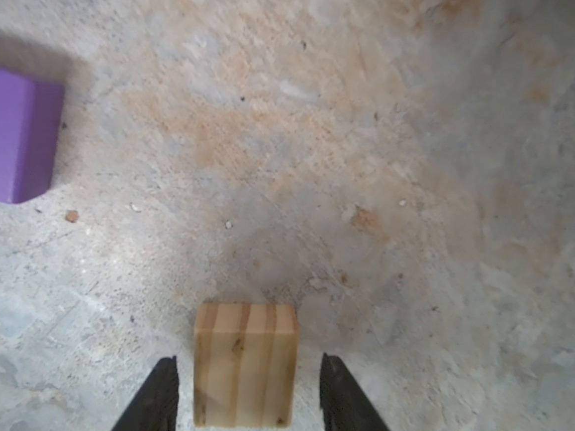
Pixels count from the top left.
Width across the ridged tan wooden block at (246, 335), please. Approximately 29 millimetres.
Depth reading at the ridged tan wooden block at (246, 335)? About 93 millimetres.
